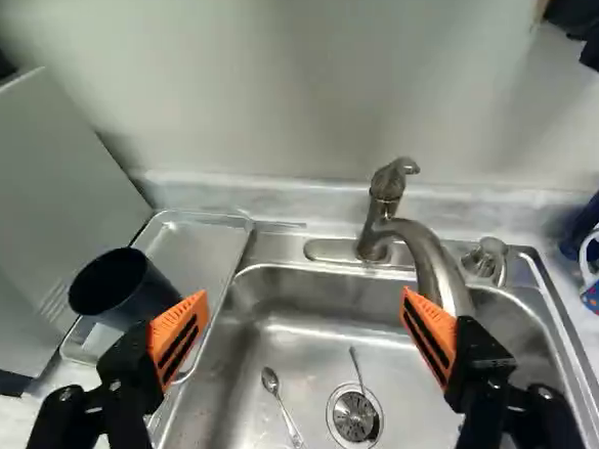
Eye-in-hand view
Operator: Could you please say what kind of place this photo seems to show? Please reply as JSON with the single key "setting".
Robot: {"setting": "kitchen sink area"}
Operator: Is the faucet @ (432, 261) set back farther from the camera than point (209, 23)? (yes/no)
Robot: no
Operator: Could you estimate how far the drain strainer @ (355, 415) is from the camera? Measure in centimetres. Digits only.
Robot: 45.8
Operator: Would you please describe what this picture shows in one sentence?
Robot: A gripper with orange fingers is held over a stainless steel sink containing a spoon and another thin utensil, with a dark cup on a metal tray to the left.
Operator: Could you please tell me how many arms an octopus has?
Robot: Eight arms
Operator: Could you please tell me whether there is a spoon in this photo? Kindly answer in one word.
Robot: Yes
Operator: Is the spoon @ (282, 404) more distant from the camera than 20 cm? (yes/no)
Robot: yes
